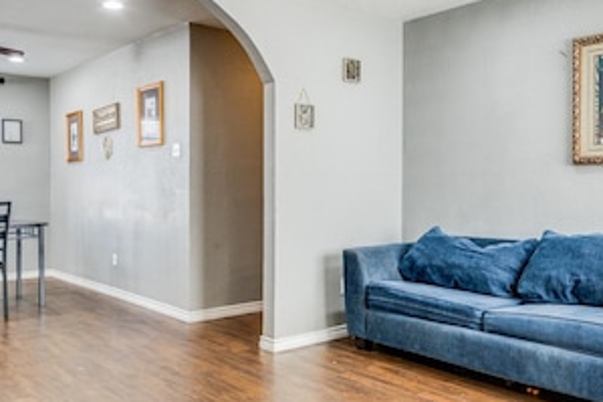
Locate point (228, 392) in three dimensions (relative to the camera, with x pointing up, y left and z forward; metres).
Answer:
(-1.04, 0.41, 3.17)

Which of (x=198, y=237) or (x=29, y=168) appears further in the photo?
(x=29, y=168)

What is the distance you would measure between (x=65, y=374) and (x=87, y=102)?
149 inches

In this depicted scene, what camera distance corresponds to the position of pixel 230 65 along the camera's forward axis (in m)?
5.15

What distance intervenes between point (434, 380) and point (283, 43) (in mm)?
2346

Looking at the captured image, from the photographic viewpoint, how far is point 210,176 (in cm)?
501

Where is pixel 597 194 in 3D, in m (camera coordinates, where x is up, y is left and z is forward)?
(0.04, -1.81, 3.85)

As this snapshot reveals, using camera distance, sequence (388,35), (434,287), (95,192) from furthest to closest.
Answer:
(95,192)
(388,35)
(434,287)

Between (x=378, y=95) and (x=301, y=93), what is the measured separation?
798mm

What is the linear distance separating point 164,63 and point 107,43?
2.65 feet

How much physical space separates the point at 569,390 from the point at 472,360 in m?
0.51

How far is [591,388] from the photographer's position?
118 inches

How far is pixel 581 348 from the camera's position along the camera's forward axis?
119 inches

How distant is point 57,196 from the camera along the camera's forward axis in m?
6.99

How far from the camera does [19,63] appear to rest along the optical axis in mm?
6194

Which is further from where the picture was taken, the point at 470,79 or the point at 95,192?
the point at 95,192

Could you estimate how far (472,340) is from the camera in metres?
3.42

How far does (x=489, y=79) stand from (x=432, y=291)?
1.62m

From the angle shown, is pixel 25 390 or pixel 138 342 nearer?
pixel 25 390

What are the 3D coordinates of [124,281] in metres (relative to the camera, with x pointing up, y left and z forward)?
(-0.80, 1.79, 5.71)

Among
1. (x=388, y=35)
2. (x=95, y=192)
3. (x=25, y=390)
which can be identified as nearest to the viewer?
(x=25, y=390)

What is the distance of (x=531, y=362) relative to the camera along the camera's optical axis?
319 centimetres

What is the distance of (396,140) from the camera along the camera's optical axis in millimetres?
4803
